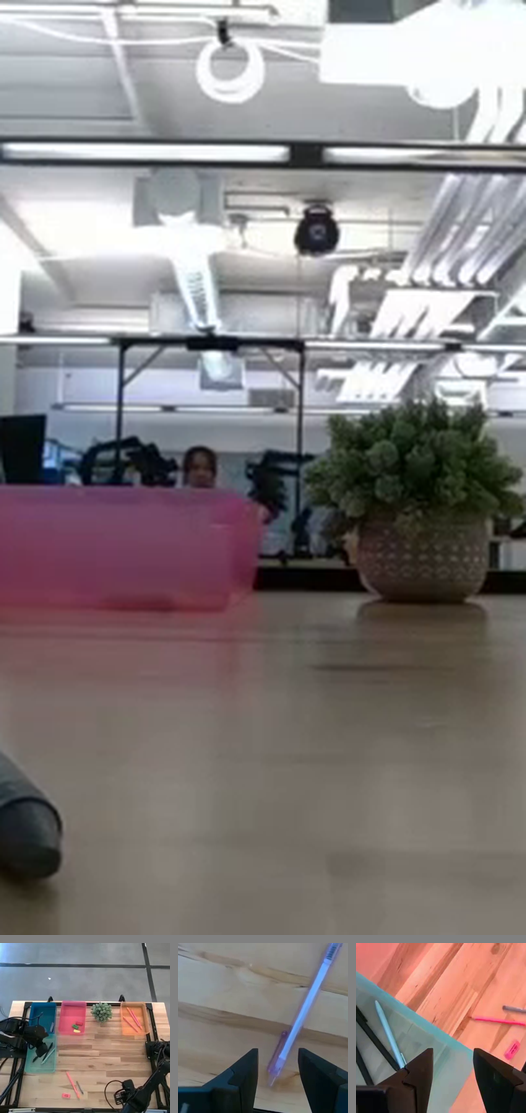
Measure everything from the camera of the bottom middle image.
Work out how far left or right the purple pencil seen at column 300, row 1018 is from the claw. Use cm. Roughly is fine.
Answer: Right: 2 cm.
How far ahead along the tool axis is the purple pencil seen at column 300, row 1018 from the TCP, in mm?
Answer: 37 mm.
